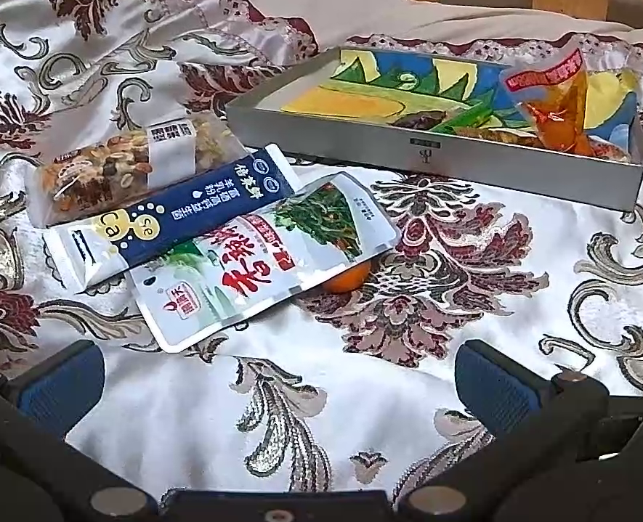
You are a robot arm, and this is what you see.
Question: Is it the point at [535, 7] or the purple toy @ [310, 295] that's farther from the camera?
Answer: Not in view.

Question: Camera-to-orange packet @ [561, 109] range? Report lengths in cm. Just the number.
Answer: 37.1

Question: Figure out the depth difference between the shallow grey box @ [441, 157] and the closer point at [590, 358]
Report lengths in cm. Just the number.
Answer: 15.2

